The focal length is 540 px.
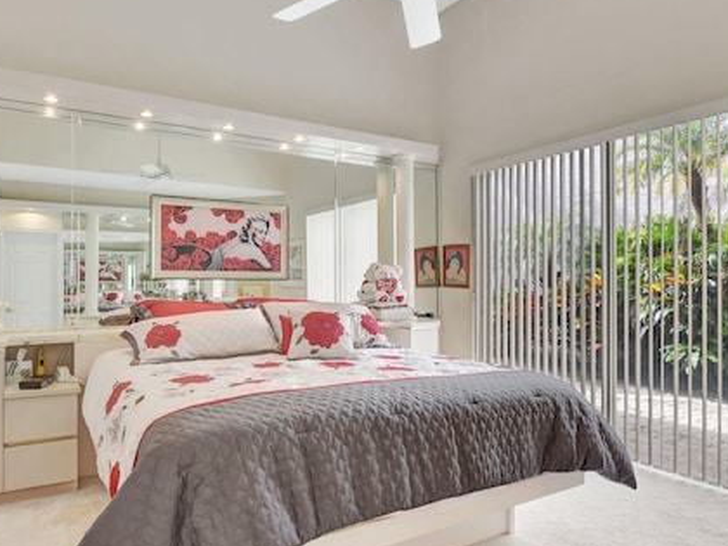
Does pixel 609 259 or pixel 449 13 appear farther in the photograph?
pixel 449 13

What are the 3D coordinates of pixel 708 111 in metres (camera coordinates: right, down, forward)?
(1.85, -0.87, 3.18)

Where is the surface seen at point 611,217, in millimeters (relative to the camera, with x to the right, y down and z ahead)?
(1544, -347, 3626)

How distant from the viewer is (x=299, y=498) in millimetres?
1618

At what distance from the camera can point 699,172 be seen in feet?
10.6

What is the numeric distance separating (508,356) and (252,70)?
2947 mm

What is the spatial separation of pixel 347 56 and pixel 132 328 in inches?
114

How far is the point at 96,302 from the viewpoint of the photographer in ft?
10.8

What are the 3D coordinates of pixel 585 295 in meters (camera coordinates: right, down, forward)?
(1.45, 0.15, 3.77)

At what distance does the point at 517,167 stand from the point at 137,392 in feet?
10.8

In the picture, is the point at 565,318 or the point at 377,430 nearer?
the point at 377,430

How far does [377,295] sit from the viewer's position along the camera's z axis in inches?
167

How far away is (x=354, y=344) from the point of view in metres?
3.32

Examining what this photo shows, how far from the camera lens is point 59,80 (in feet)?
9.94

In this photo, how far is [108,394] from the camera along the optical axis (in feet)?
7.99

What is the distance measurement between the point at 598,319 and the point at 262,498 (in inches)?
112

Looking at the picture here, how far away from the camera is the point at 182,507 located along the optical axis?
146 centimetres

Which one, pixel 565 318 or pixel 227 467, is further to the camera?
pixel 565 318

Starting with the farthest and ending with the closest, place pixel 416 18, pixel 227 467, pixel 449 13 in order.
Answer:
pixel 449 13 → pixel 416 18 → pixel 227 467

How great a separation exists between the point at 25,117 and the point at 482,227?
3.42 meters

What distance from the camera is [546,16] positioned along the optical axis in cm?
412

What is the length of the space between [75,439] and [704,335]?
11.5ft

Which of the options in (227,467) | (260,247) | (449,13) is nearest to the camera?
(227,467)
